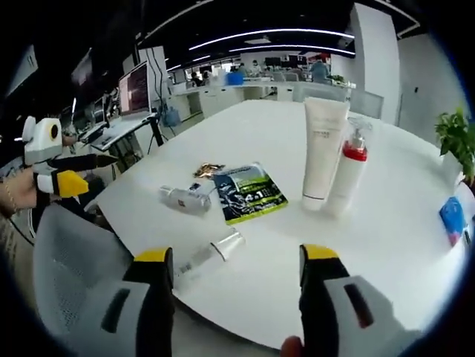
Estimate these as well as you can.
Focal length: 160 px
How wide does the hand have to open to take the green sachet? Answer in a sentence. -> To fit around the green sachet, the fingers should spread 0.120 metres.
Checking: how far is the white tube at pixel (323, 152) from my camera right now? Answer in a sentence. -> The camera sees the white tube at pixel (323, 152) at a depth of 0.187 metres.
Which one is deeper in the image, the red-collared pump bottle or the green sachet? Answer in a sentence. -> Of the green sachet and the red-collared pump bottle, the one sitting further away is the green sachet.
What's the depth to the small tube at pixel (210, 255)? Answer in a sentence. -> Judging by eye, the small tube at pixel (210, 255) is 0.187 metres from the camera.
